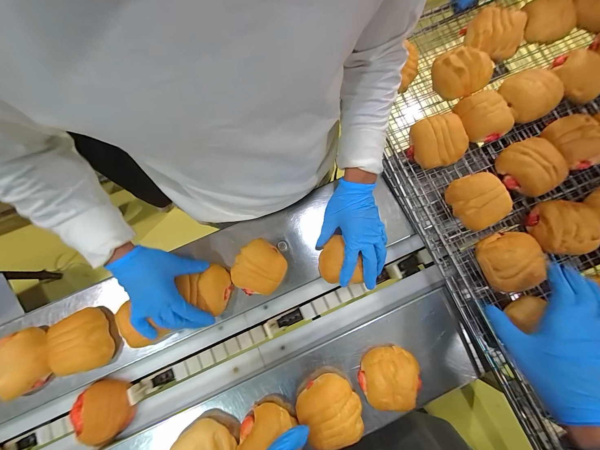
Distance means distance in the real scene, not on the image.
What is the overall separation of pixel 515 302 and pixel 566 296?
92mm

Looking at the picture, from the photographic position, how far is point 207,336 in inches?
19.43

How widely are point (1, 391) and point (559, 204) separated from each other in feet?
3.054

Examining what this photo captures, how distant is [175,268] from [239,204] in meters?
0.140

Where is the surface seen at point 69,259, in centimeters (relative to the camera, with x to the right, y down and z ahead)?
(-126.5, 19.1, 143.7)

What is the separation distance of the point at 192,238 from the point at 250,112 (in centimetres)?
128.9

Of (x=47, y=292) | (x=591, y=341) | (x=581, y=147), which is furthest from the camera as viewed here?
(x=47, y=292)

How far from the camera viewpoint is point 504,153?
0.465 meters

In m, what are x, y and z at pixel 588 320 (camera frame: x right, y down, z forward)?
(0.346, 0.115, 0.314)

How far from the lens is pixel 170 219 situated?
1.389m

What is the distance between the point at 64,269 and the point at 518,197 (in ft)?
6.319

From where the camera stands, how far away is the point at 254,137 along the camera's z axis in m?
0.271

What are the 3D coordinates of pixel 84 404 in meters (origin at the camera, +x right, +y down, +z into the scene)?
(-0.367, 0.305, 0.445)

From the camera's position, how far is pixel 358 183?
407mm

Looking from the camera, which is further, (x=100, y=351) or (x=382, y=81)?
(x=100, y=351)

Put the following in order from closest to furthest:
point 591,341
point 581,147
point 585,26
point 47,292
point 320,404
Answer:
point 591,341
point 320,404
point 581,147
point 585,26
point 47,292

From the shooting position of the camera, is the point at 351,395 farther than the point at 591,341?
Yes

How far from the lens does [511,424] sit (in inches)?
45.20

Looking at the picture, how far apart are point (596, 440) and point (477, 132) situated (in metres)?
0.421

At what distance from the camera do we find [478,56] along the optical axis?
473 millimetres

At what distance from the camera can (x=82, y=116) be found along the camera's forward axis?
0.648ft

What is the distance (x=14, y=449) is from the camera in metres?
0.468

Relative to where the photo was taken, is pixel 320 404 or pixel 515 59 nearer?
pixel 320 404
